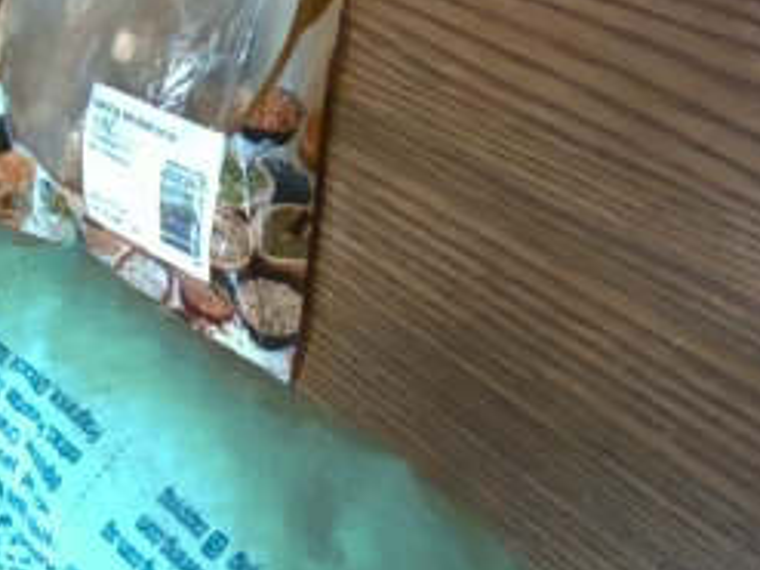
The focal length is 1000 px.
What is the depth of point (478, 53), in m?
0.224
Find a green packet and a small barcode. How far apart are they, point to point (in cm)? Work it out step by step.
Green packet: pixel (158, 562), depth ≈ 7.8 cm
Small barcode: pixel (180, 177), depth ≈ 25.4 cm
Gap in the image plane ≈ 6.8 cm
Depth gap = 25.4 - 7.8 = 17.6 cm
Straight-line distance = √(gap in the image plane² + depth gap²) = √(6.8² + 17.6²) = 18.9 cm
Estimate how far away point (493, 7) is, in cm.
22.1
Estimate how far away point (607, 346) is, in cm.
20.6
